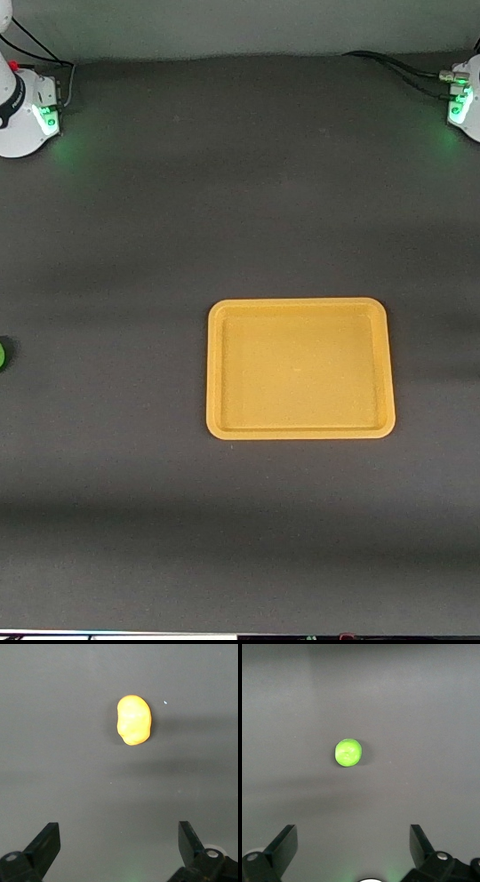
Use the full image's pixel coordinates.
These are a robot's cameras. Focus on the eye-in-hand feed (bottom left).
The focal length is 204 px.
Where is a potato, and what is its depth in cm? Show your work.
Pixel: (134, 719)
Endpoints: (134, 695), (134, 745)
Size in pixels = 745 - 695 = 50 px
Real size: about 9.2 cm
Distance from the camera = focal length * real size / size in pixels = 204 * 9.2 / 50 = 37.5 cm
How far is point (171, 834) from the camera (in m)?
0.51
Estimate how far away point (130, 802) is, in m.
0.48
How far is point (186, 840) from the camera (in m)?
0.13
